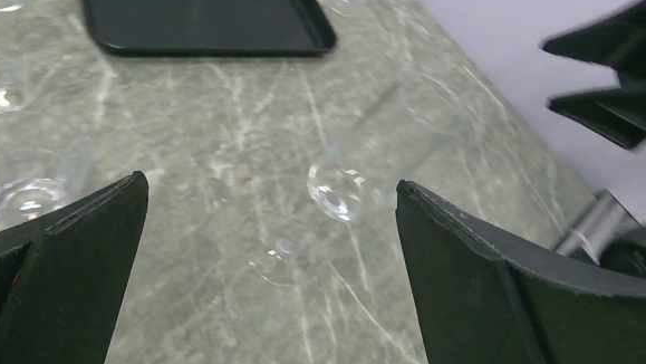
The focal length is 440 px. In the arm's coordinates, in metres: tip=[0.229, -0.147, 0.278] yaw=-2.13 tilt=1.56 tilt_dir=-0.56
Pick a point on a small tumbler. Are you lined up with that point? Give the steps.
Small tumbler: pixel (16, 168)
Going straight down, the gripper lands at: (149, 353)
Gap right in the image: about -0.145 m
Gap up in the image: about 0.134 m
Image right, in the arm's axes = (cos(yaw), sin(yaw)) = (cos(-2.13), sin(-2.13)) = (-0.531, -0.848)
Image up, in the arm's axes = (-sin(yaw), cos(yaw)) = (0.848, -0.531)
Move = gap right * image right + gap up * image up = -0.145 * (-0.531, -0.848) + 0.134 * (0.848, -0.531) = (0.191, 0.052) m
New position = tip + move = (0.229, -0.147) + (0.191, 0.052) = (0.420, -0.095) m
Distance to move = sqrt(0.191^2 + 0.052^2) = 0.198 m
Lined up (within 0.02 m)? 0.198 >= 0.02, so no
